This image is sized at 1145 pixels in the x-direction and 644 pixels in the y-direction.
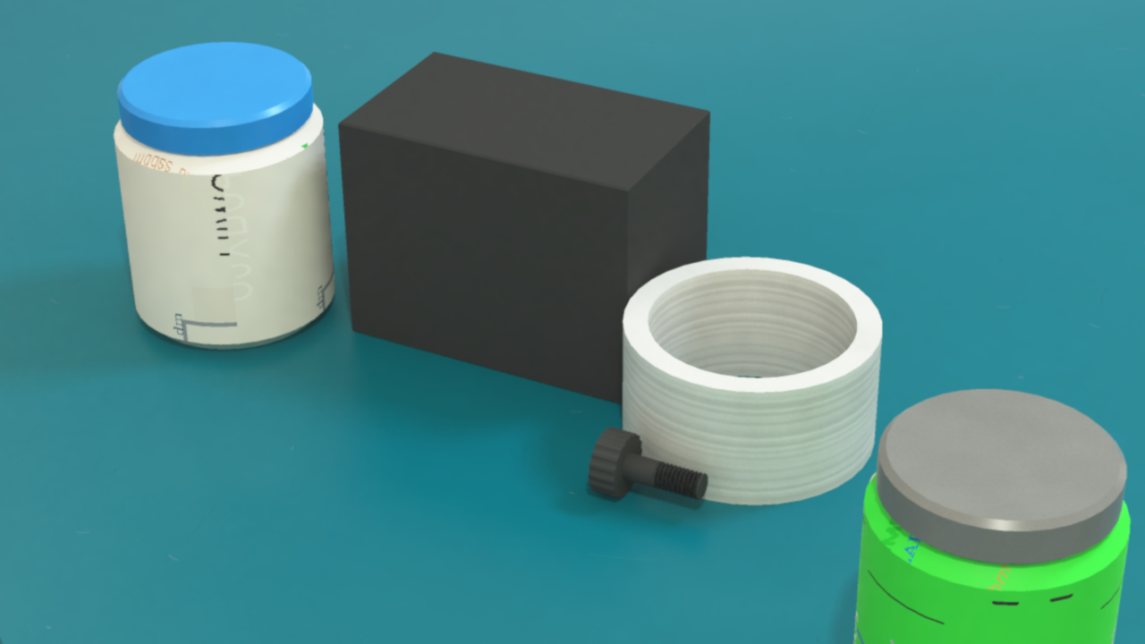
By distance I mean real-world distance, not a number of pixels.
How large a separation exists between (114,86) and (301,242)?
0.865 feet

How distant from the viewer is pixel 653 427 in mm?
821

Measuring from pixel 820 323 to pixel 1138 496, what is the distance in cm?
13.2

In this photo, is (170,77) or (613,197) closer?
(613,197)

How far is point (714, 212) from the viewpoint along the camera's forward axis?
1003 mm

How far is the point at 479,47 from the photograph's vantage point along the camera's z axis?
3.777 ft

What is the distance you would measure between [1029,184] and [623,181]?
0.268m

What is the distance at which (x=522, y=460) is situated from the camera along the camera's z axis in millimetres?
843

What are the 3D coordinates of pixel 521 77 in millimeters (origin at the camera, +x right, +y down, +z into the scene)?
(-20, -96, 903)

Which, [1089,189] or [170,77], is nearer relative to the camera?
[170,77]

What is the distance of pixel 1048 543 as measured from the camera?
2.040 feet

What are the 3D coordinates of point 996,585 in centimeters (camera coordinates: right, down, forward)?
(11.6, 7.2, 62.6)

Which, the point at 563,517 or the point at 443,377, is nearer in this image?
the point at 563,517

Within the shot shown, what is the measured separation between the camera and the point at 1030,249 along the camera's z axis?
0.973 meters

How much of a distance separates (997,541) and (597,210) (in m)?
0.258

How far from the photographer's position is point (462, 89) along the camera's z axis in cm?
89.4

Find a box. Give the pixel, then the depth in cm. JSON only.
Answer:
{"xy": [517, 216], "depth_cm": 85.2}

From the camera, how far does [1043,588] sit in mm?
626
